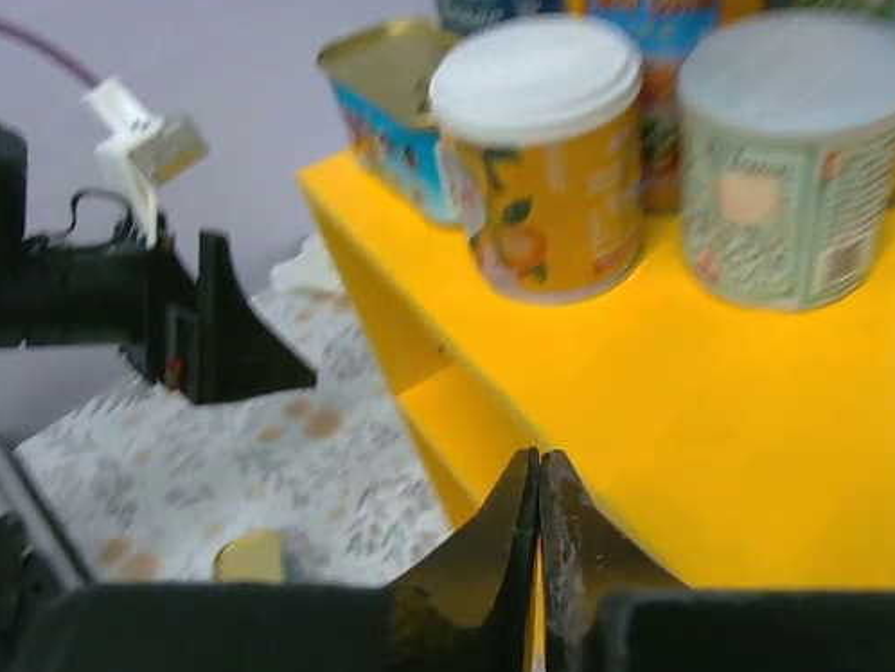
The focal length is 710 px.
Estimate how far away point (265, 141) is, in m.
0.823
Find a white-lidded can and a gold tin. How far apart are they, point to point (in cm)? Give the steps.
White-lidded can: pixel (800, 97), depth ≈ 19.0 cm
Gold tin: pixel (378, 69), depth ≈ 28.4 cm
Gap across the image ≈ 14.6 cm
Depth gap = 28.4 - 19.0 = 9.4 cm
Straight-line distance = sqrt(gap across the image^2 + depth gap^2) = sqrt(14.6^2 + 9.4^2) = 17.4 cm
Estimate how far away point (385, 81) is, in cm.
27.6
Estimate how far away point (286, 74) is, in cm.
80.4
